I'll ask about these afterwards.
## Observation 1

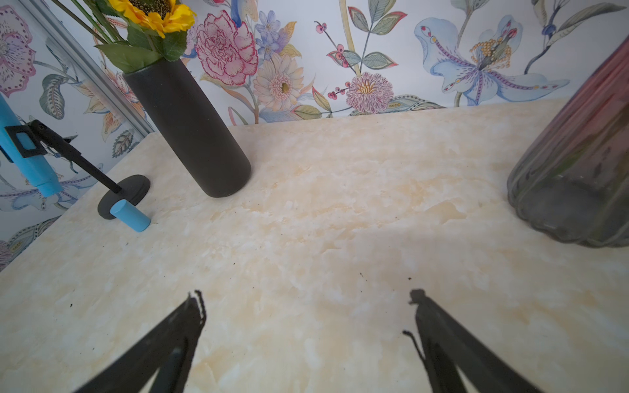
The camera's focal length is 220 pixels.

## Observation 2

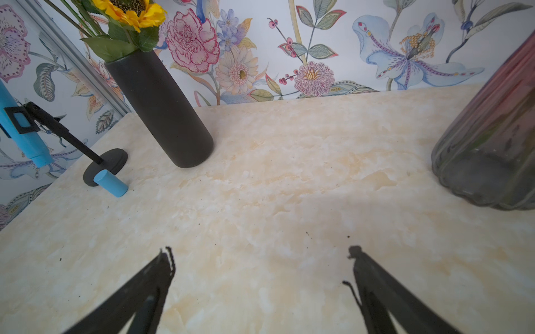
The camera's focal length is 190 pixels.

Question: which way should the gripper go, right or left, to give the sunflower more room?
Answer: right

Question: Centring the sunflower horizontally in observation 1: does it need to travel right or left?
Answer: right

